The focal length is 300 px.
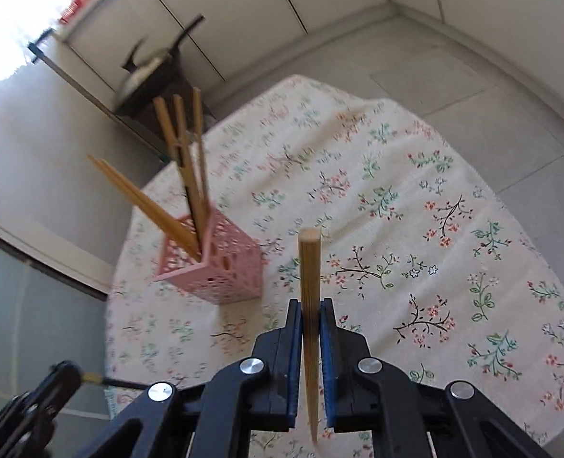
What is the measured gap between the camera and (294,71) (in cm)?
109.5

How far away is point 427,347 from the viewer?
0.734 feet

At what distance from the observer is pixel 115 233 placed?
31.39 inches

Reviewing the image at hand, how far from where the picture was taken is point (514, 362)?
0.173 m

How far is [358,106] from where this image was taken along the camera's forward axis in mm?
408

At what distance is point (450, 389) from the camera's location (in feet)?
0.184

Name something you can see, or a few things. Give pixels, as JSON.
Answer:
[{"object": "wooden chopstick", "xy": [309, 303]}]

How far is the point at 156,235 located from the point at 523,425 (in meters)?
0.576

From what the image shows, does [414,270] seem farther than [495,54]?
No

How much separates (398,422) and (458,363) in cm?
21.3

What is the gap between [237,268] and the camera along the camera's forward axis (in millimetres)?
311

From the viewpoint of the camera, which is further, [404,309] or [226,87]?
[226,87]

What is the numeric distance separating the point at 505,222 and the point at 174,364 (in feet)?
1.424

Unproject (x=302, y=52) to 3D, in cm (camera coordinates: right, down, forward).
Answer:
(7.4, -77.1, 112.5)

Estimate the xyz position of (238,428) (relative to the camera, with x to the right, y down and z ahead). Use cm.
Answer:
(-1.0, 4.1, 5.1)

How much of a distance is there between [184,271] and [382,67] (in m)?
0.936

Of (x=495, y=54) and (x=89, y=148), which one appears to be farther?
(x=89, y=148)

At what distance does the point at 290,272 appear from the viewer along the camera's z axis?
33.1 centimetres
